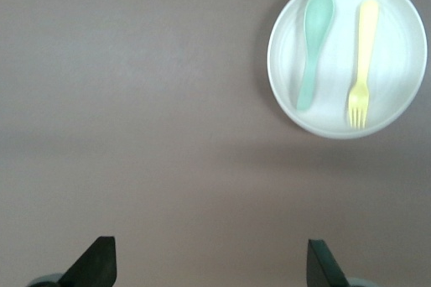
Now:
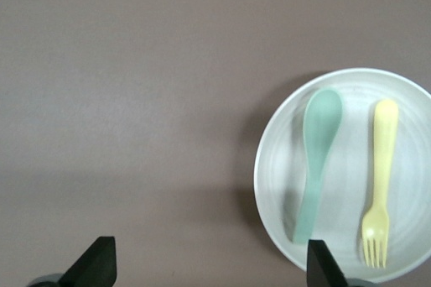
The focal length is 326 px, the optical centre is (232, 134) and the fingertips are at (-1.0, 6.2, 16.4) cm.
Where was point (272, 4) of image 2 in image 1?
out of view
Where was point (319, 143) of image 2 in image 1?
[316, 36]
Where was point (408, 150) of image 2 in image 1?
[386, 38]
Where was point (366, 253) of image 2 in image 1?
[351, 119]
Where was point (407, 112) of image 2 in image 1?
[385, 8]
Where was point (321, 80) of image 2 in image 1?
out of view
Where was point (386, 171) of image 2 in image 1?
[367, 55]
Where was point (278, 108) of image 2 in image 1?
[284, 8]
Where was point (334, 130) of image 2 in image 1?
[328, 25]
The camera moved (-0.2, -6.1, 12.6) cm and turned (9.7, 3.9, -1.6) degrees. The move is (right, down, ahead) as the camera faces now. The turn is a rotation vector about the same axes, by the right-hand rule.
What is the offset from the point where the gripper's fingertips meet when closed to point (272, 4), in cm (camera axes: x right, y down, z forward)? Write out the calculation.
In image 1: out of view, so can't triangulate
Estimated depth ≈ 31.7 cm
Right of the camera = (x − centre x) × depth / focal length = (272 − 232) × 31.7 / 326 = 3.9 cm
Down from the camera = (y − centre y) × depth / focal length = (4 − 134) × 31.7 / 326 = -12.6 cm
Offset = (right, down, depth) − fingertips = (3.9, -12.6, 31.7) − (-1.0, 6.2, 16.4) = (4.9, -18.8, 15.3) cm
If I closed now, would that point be between the fingertips? no
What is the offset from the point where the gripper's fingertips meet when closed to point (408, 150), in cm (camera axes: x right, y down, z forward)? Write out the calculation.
In image 1: (386, 38)
Lens distortion: small
With the camera's turn undone = (386, 38) rotated by (-9.7, -3.9, 1.6) degrees = (357, 101)
Disparity in x = 357 − 408 = -51 px
Pixels from centre = 357 − 232 = 125 px
Depth = (focal length × move right − pixels from centre × move ahead) / disparity = (326 × (-0.2) − 125 × 12.6) / (-51) = (-65.2 − 1575) / (-51) = -1640.2 / (-51) = 32.2 cm
Right of the camera ≈ 17.6 cm
Down from the camera ≈ 1.6 cm
Offset = (right, down, depth) − fingertips = (17.6, 1.6, 32.2) − (-1.0, 6.2, 16.4) = (18.6, -4.6, 15.8) cm
If I closed now, would that point be between the fingertips? no
